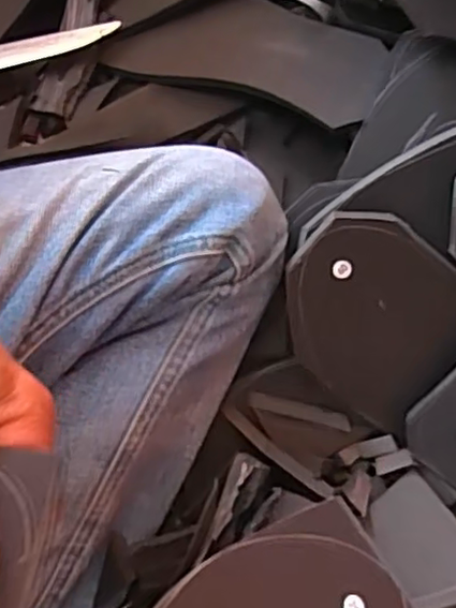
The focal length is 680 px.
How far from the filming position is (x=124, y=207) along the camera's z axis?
1.202ft

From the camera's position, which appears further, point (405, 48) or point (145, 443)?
point (405, 48)

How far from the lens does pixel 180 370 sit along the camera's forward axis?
0.387 metres

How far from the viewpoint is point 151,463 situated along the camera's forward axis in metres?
0.405

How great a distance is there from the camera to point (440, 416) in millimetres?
419

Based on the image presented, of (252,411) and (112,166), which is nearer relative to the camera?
(112,166)

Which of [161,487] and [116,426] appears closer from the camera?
[116,426]

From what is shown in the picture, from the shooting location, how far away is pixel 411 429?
42.6 centimetres

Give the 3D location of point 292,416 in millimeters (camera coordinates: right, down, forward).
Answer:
(39, 67, 442)

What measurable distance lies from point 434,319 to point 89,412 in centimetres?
20.1

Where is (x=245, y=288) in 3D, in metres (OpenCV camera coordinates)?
(0.009, -0.010, 0.393)

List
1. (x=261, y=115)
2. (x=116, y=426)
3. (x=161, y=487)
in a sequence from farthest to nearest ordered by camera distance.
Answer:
(x=261, y=115) > (x=161, y=487) > (x=116, y=426)

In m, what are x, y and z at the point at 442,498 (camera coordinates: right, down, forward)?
(0.121, 0.108, 0.424)

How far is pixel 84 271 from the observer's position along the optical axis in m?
0.362

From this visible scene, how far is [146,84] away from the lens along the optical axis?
20.35 inches

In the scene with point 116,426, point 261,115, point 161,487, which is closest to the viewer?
point 116,426

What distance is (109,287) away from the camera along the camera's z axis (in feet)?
1.197

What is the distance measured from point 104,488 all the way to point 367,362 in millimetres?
166

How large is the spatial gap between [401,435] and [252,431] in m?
0.088

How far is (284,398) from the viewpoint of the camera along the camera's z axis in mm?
444

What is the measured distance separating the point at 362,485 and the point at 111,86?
13.39 inches

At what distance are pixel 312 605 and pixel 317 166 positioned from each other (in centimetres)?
28.7

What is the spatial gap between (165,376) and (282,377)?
9.0 centimetres
